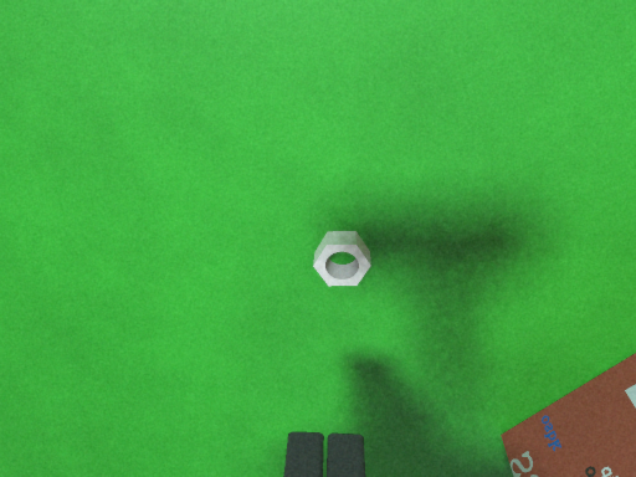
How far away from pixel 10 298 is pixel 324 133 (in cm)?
16.2

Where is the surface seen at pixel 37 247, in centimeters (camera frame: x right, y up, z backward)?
(-11.7, -0.4, -20.0)

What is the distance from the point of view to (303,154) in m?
0.171

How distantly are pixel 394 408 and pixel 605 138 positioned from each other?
0.154 m

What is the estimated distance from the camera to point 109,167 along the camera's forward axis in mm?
178

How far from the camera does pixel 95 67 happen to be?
0.159 meters

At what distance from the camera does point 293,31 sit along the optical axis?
0.150 m

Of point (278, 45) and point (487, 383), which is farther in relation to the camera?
point (487, 383)

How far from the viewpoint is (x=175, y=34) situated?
0.500ft

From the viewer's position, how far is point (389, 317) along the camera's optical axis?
20.9 centimetres

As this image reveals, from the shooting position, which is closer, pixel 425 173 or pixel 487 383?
pixel 425 173

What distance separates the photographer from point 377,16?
147 mm

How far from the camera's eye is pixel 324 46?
15.2cm

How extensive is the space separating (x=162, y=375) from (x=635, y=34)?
0.235 metres

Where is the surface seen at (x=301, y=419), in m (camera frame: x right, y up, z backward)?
(-0.009, -0.094, -0.248)

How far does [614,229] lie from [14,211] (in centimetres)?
23.4

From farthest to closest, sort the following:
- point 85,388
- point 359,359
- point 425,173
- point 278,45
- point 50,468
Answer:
point 50,468, point 85,388, point 359,359, point 425,173, point 278,45
